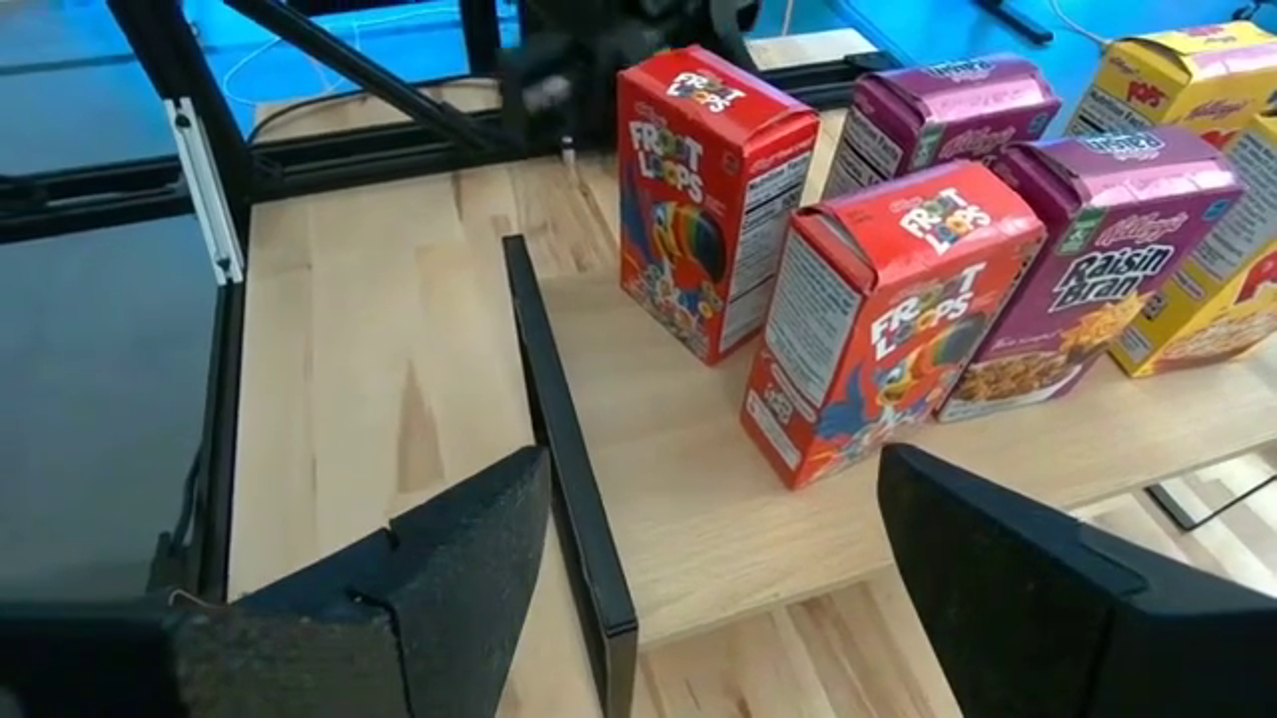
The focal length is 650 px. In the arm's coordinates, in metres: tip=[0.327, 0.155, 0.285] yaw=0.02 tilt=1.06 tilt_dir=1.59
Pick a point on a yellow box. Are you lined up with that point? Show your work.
Yellow box: at (1190, 78)
Spot straight below the gripper: below the picture
Offset right in the picture ≈ 0.219 m
Offset up in the picture ≈ 0.212 m
Picture right, in the arm's axes = (cos(yaw), sin(yaw)) = (cos(0.02), sin(0.02)) = (1.000, 0.020)
Picture up, in the arm's axes = (-sin(yaw), cos(yaw)) = (-0.020, 1.000)
Move = offset right × picture right + offset up × picture up = 0.219 × (1.000, 0.020) + 0.212 × (-0.020, 1.000) = (0.215, 0.216) m
Goal = tip + move = (0.327, 0.155) + (0.215, 0.216) = (0.542, 0.371) m
Distance to move = √(0.215² + 0.216²) = 0.305 m
Lined up (within 0.02 m)? 0.305 ≥ 0.02, so no
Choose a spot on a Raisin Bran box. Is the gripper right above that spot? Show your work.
Raisin Bran box: at (938, 112)
Spot straight below the gripper: below the picture
Offset right in the picture ≈ 0.100 m
Offset up in the picture ≈ 0.174 m
Picture right, in the arm's axes = (cos(yaw), sin(yaw)) = (cos(0.02), sin(0.02)) = (1.000, 0.020)
Picture up, in the arm's axes = (-sin(yaw), cos(yaw)) = (-0.020, 1.000)
Move = offset right × picture right + offset up × picture up = 0.100 × (1.000, 0.020) + 0.174 × (-0.020, 1.000) = (0.097, 0.176) m
Goal = tip + move = (0.327, 0.155) + (0.097, 0.176) = (0.424, 0.331) m
Distance to move = √(0.097² + 0.176²) = 0.201 m
Lined up (within 0.02 m)? 0.201 ≥ 0.02, so no
